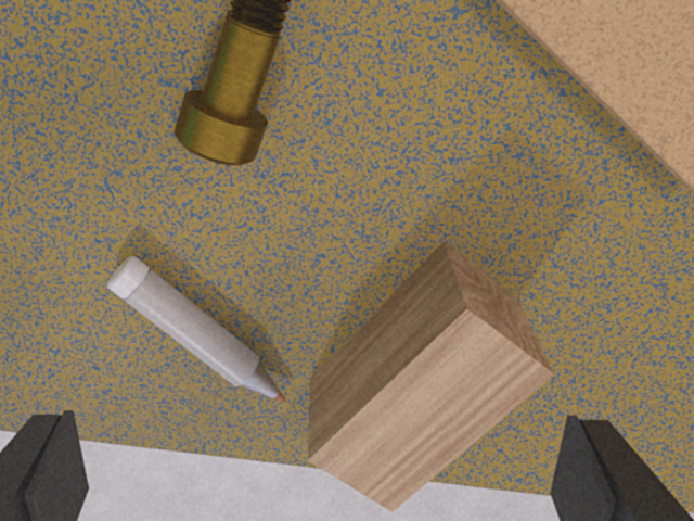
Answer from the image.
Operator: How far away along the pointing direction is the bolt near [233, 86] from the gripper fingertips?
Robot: It's 6.2 in.
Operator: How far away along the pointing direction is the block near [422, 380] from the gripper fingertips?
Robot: It's 5.0 in.
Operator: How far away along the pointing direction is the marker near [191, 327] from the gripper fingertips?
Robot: It's 6.5 in.
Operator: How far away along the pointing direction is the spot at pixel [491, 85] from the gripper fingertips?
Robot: It's 7.2 in.
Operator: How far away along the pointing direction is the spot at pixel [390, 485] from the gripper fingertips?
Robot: It's 4.9 in.
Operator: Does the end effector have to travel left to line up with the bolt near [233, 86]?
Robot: yes
